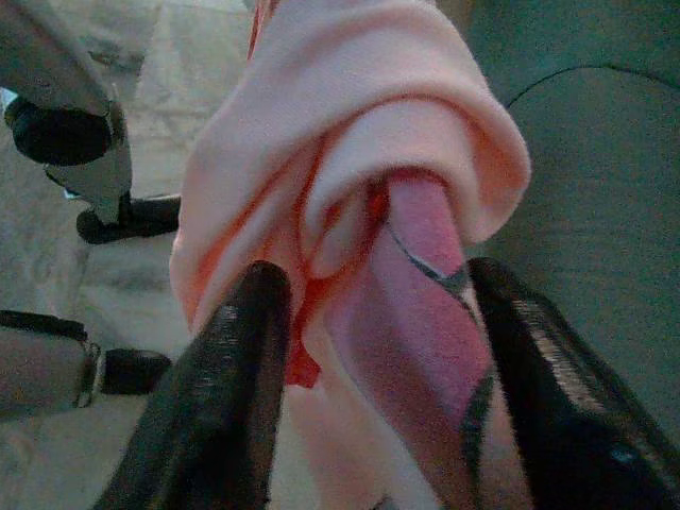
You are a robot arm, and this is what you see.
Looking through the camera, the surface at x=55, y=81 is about 36cm away.
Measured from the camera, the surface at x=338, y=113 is 9cm away.
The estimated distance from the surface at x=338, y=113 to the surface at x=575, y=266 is 43cm.
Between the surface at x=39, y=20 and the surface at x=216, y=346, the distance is 38cm.
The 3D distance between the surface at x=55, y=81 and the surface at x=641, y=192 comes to 57cm.
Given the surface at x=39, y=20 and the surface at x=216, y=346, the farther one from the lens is the surface at x=39, y=20.
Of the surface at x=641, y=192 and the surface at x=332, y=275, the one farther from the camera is the surface at x=641, y=192.
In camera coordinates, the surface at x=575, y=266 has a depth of 44cm.
